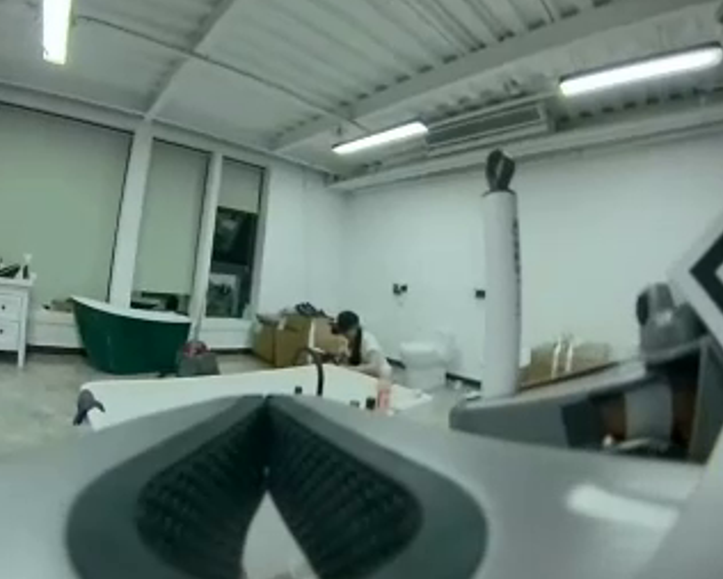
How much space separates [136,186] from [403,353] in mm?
3327

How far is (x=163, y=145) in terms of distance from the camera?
3.195 meters

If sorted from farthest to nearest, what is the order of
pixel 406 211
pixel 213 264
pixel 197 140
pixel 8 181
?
pixel 406 211 > pixel 213 264 > pixel 197 140 > pixel 8 181

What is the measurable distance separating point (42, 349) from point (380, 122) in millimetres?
4246

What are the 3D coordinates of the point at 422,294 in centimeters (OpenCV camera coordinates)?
(74.6, 6.2, 441.3)

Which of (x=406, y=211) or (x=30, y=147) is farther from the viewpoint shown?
(x=406, y=211)

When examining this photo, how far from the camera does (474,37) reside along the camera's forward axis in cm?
212.0

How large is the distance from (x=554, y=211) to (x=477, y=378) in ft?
6.223

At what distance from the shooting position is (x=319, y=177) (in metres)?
4.837

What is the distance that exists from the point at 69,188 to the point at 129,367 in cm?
194.4

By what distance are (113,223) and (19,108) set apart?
5.292 feet

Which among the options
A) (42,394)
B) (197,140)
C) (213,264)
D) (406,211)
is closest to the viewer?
(42,394)

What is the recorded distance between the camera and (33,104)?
2.019 metres

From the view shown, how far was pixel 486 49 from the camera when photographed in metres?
2.205

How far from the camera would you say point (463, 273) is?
408.2 cm

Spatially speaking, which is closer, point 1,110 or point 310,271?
point 1,110

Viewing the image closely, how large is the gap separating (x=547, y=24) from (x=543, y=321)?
2598 mm

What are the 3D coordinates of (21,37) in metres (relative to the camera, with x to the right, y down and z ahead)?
(-2.579, -1.965, 1.350)

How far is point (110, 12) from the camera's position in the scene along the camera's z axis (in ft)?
4.681

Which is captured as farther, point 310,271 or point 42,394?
point 310,271

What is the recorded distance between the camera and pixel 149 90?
2.568m

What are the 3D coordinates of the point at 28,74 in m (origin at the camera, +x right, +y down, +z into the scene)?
(-2.967, -1.939, 1.756)

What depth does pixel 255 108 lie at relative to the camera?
10.395ft
